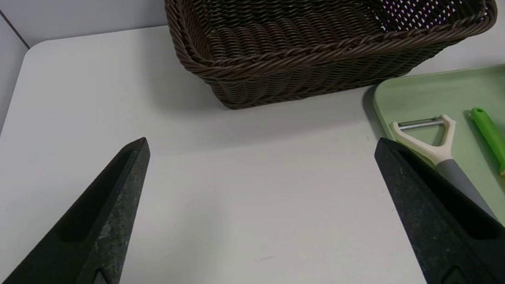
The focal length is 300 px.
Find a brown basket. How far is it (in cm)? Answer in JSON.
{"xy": [266, 58], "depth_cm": 25.5}
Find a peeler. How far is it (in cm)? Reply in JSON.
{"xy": [437, 153], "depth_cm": 29.6}
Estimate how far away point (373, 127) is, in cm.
33.2
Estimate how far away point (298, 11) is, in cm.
41.2
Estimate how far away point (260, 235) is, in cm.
27.9
